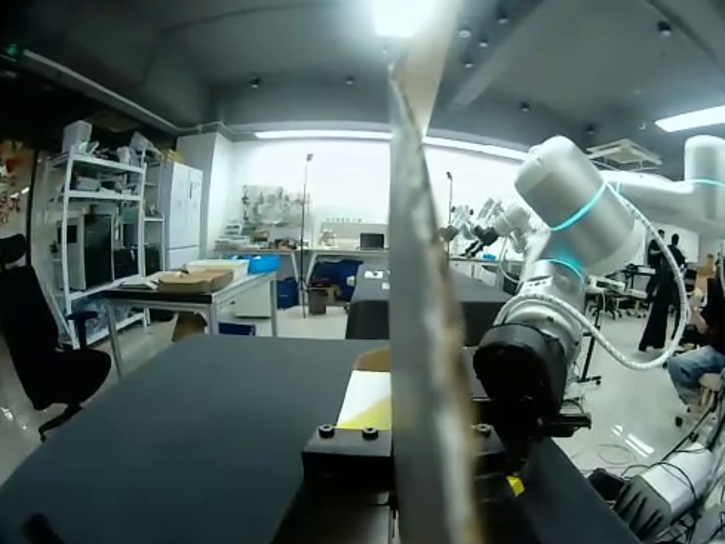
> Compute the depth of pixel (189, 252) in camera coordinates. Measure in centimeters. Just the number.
382.5
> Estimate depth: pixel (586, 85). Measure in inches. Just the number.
106.8
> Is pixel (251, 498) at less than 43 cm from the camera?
Yes.
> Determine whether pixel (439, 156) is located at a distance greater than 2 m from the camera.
Yes.
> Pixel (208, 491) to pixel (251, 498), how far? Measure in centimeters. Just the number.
5.0
